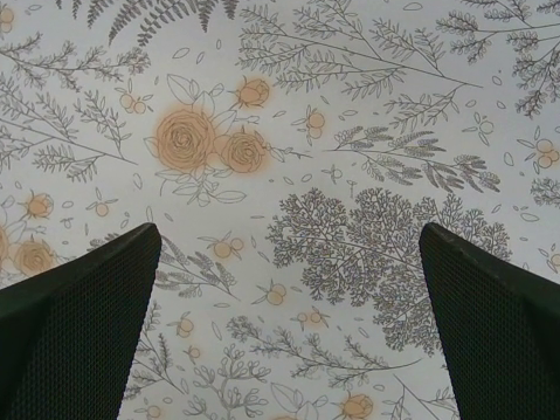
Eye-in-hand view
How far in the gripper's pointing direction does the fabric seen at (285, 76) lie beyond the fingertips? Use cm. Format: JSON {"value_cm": 15.8}
